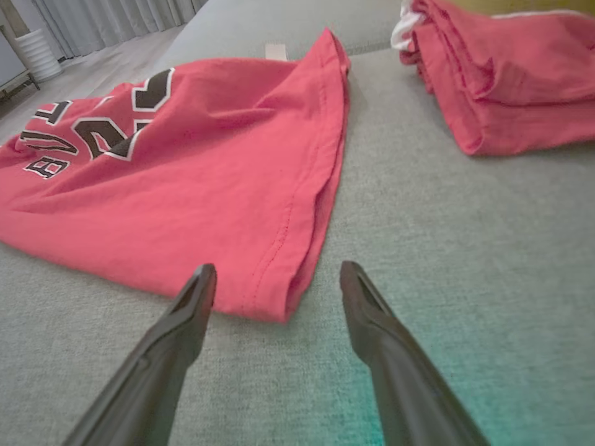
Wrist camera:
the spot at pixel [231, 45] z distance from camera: 0.549 meters
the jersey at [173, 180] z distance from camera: 0.195 meters
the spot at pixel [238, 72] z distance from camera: 0.244 meters
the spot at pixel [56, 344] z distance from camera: 0.128 meters
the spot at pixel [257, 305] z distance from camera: 0.119 meters
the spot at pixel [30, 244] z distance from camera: 0.168 meters
